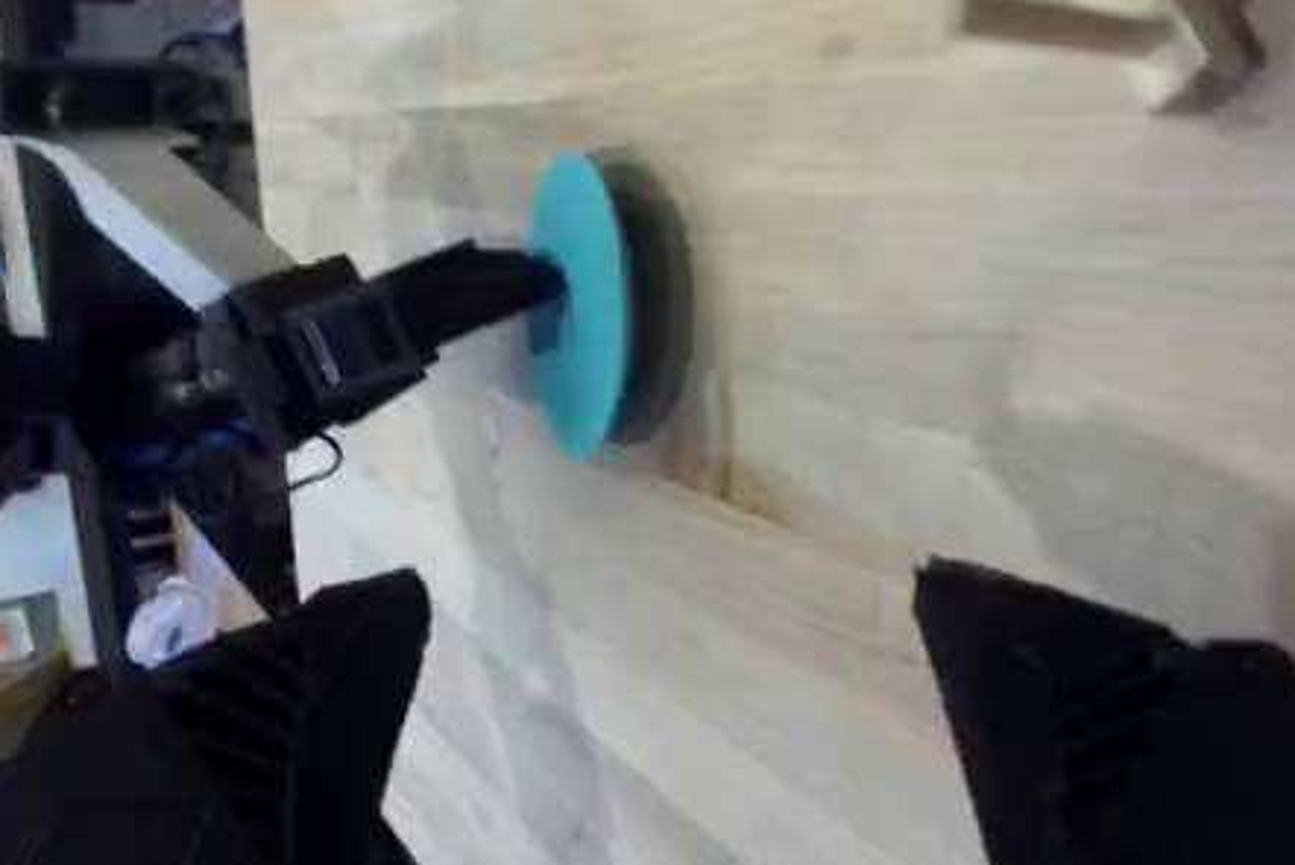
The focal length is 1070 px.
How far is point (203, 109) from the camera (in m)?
0.50
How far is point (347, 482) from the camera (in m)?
0.75
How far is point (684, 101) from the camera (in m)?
0.36
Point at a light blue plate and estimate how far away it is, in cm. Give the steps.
Location: (581, 326)
Edge pixels: (581, 153), (581, 455)
Size in pixels = 455 − 153 = 302 px
Real size ≈ 11.3 cm
Depth = focal length × real size ÷ size in pixels = 1070 × 11.3 ÷ 302 = 40.0 cm
